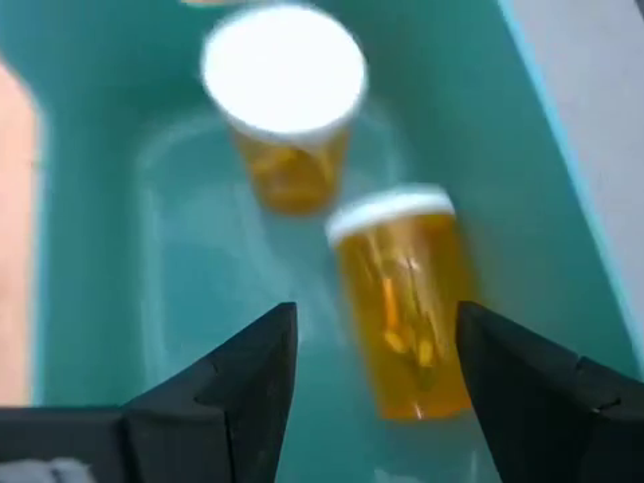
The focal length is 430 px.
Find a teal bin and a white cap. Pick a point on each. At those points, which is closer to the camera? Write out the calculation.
Teal bin: at (168, 259), depth ≈ 17.2 cm
White cap: at (282, 65), depth ≈ 12.3 cm
Depths: 12.3 < 17.2
Answer: white cap
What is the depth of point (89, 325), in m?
0.13
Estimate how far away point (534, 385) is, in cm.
7.1
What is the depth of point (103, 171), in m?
0.16
